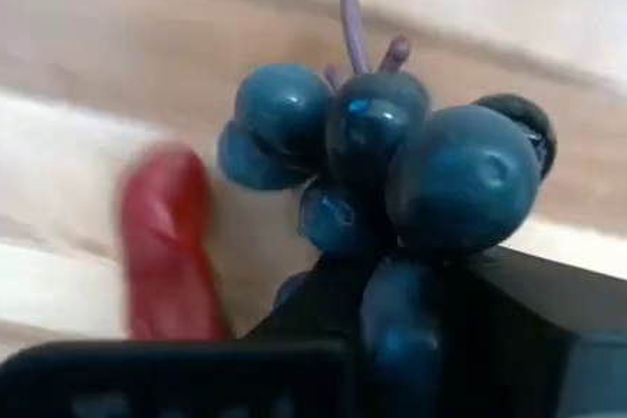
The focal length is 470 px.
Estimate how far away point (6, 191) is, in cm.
13.0
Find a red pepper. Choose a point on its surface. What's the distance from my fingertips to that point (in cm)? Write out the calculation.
Where the fingertips would meet: pixel (383, 241), depth ≈ 10.9 cm
Red pepper: pixel (174, 302), depth ≈ 11.6 cm
Ahead = object depth - fingertip depth = 11.6 - 10.9 = 0.7 cm
Right of the fingertips ≈ -5.2 cm
Down from the fingertips ≈ 1.7 cm
Distance = √(ahead² + right² + down²) = √(0.7² + (-5.2)² + 1.7²) = 5.5 cm
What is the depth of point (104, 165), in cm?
12.6
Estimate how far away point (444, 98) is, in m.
0.120
